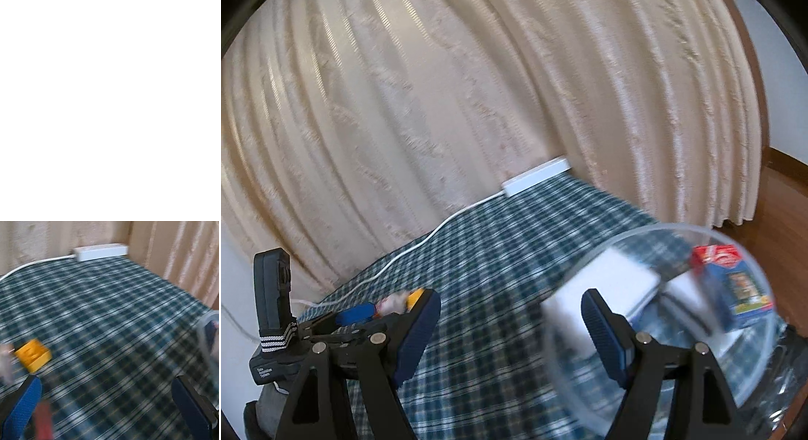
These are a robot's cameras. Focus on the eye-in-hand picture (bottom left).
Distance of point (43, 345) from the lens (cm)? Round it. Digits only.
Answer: 24
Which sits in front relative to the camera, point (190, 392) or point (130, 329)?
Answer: point (190, 392)
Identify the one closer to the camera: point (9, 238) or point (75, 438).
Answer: point (75, 438)
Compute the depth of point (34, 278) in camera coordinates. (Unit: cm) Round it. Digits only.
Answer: 37
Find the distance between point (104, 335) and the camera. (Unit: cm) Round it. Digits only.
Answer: 27
